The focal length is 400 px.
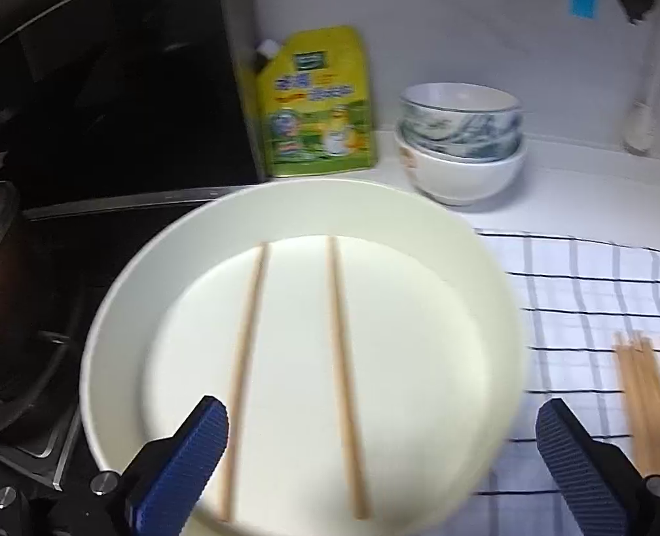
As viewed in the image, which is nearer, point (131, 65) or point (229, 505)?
point (229, 505)

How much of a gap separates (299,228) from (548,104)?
1.089ft

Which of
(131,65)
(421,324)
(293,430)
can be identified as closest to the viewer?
(293,430)

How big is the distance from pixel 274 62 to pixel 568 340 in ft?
1.36

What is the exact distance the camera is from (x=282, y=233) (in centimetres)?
36.1

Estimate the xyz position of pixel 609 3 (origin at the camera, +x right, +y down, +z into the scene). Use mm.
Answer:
(294, -305, 291)

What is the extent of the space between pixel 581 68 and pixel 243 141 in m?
0.40

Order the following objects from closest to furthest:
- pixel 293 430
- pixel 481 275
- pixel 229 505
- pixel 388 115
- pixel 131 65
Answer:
pixel 229 505 → pixel 293 430 → pixel 481 275 → pixel 131 65 → pixel 388 115

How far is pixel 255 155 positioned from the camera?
0.44 metres

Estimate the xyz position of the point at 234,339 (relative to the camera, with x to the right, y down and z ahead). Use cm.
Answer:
(-7.4, 5.4, 30.0)

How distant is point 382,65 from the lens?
41.8 centimetres

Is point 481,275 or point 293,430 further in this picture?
point 481,275

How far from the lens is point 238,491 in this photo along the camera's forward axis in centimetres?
21.7

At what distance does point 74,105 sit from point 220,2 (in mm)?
240

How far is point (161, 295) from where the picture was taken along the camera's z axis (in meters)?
0.32

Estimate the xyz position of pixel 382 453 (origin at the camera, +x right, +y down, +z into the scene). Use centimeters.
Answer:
(3.0, 11.4, 22.7)

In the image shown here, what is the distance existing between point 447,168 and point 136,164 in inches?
14.89

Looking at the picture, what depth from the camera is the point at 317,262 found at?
1.128 feet

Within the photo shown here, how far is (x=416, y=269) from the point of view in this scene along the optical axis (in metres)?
0.33

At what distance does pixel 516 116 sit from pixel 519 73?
114mm

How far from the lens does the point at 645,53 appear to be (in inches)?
12.41

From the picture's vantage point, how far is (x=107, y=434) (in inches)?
8.19

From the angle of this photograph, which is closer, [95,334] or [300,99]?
[95,334]
